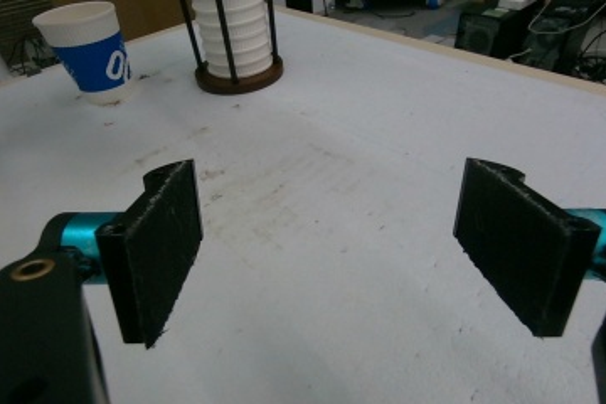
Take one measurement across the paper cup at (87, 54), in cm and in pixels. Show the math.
Real span ≈ 6.7 cm
Edges: (61, 62), (124, 44)
Apparent span = √((124 − 61)² + (62 − 44)²) = 66 px
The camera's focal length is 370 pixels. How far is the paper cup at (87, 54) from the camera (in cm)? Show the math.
Distance from the camera = focal length × real span ÷ apparent span = 370 × 6.7 ÷ 66 = 37.6 cm
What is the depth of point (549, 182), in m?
0.266
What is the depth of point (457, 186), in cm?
27.1
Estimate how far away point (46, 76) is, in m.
0.499
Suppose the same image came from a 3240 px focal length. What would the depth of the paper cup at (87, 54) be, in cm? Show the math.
Distance from the camera = focal length × real span ÷ apparent span = 3240 × 6.7 ÷ 66 = 328.9 cm
